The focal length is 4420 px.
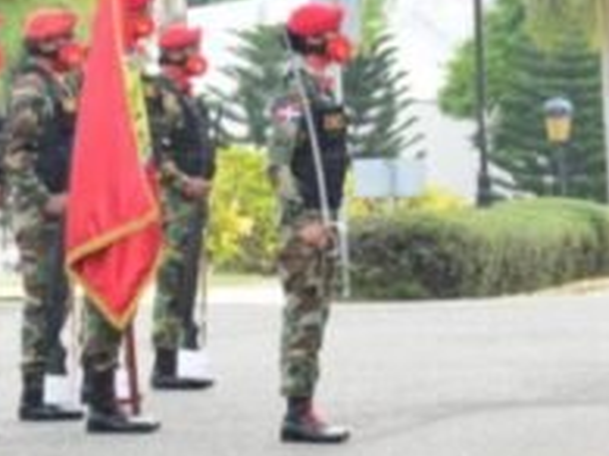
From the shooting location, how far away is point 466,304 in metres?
36.7

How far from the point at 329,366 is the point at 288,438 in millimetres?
6075

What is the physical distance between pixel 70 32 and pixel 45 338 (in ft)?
5.62

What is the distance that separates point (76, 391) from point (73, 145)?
7.92ft

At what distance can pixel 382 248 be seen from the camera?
3985 centimetres

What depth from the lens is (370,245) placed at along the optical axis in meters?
39.8

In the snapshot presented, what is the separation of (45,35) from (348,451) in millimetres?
2812

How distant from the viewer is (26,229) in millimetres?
22176

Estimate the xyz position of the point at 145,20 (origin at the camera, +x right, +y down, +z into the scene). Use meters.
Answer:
(-0.82, -1.07, 22.82)

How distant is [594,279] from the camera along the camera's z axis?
155 ft

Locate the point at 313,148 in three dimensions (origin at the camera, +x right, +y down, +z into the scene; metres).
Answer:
(0.04, -0.36, 20.24)

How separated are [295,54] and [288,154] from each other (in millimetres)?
838

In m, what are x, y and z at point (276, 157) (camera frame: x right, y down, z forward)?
(-0.13, -0.32, 20.30)

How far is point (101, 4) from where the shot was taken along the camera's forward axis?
22.0 m

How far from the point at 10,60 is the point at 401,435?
48.9 m

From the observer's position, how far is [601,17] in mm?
73243

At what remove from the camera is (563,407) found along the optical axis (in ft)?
74.8

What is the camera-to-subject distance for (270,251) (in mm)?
48170
